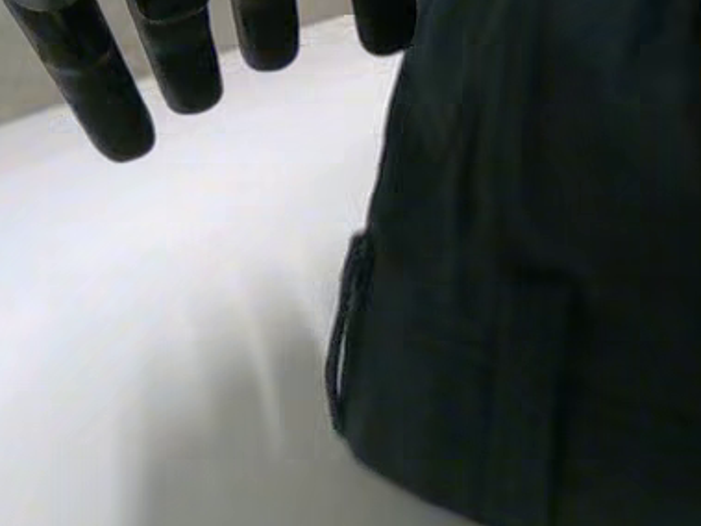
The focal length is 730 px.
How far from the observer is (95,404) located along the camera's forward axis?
0.256 meters

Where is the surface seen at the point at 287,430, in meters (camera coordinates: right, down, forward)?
(-0.019, 0.051, 0.220)

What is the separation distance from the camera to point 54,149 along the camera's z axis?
55.4cm

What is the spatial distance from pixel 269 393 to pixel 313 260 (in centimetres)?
8.2

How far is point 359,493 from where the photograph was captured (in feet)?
0.624

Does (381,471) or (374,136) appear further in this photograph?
(374,136)

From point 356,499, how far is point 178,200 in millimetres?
251

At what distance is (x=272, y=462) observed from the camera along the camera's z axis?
209 mm

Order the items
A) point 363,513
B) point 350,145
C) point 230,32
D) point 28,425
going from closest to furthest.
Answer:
point 363,513
point 28,425
point 350,145
point 230,32

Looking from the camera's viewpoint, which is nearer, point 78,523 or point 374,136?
point 78,523

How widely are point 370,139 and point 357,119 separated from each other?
0.041 m

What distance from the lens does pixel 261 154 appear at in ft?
1.416

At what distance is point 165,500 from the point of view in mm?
206

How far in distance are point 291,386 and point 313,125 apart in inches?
9.75

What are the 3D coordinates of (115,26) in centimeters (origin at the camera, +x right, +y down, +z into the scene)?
(-20.0, -20.1, 65.3)

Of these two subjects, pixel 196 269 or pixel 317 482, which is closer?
pixel 317 482

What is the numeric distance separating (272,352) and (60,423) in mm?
76

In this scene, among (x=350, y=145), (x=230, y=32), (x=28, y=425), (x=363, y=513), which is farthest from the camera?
(x=230, y=32)

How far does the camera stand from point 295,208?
1.163 feet

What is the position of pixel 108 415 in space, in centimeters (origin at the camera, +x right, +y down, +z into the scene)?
(-8.2, 5.2, 24.9)

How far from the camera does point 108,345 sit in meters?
0.289

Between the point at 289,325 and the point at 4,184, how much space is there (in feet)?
1.078

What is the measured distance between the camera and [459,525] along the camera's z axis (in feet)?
0.567
